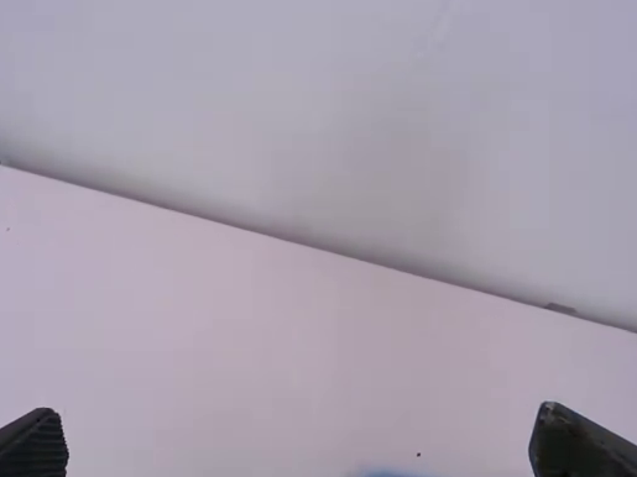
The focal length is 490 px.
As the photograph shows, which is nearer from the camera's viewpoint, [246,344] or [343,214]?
[246,344]

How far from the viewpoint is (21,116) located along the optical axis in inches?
14.86

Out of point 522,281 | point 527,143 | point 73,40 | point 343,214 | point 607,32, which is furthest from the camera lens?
point 522,281

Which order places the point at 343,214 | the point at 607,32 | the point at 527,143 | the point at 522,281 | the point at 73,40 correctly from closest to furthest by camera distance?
the point at 607,32 → the point at 73,40 → the point at 527,143 → the point at 343,214 → the point at 522,281

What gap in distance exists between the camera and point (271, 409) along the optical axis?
0.345 metres

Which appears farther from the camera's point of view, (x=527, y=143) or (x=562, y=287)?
(x=562, y=287)

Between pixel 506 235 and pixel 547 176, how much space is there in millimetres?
72

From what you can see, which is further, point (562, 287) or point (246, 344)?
point (562, 287)

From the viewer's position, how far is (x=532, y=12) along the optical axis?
0.280 m

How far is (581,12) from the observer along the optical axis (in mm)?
278

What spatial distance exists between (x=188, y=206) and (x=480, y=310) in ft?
0.939

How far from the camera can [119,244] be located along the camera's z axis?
38.4 centimetres

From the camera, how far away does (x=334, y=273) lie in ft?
1.415

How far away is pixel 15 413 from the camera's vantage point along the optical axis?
0.293m

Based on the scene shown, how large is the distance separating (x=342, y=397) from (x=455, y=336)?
12.6cm

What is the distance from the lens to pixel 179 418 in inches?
12.67

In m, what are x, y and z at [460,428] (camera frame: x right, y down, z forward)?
(0.111, 0.149, 0.380)

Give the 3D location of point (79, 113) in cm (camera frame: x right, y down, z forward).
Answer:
(-18.5, -9.7, 36.8)

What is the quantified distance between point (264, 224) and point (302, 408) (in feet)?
0.566

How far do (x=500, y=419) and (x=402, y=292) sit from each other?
13.1cm

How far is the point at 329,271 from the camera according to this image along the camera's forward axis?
0.431 meters

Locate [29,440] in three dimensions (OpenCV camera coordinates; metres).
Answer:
(-0.050, 0.035, 0.079)

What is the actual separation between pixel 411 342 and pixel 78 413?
0.260 meters
